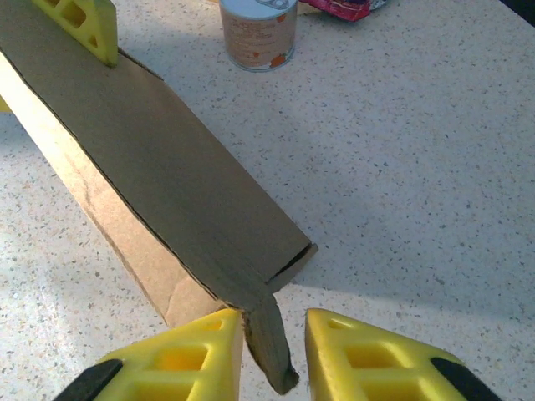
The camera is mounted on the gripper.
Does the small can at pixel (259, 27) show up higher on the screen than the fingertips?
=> yes
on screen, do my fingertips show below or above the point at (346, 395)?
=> above
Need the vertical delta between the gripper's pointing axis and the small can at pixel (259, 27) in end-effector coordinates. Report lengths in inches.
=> up 3.4 inches
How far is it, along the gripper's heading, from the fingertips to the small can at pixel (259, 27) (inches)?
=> about 10.2 inches
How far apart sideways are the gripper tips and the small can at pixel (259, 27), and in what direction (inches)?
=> left 0.4 inches
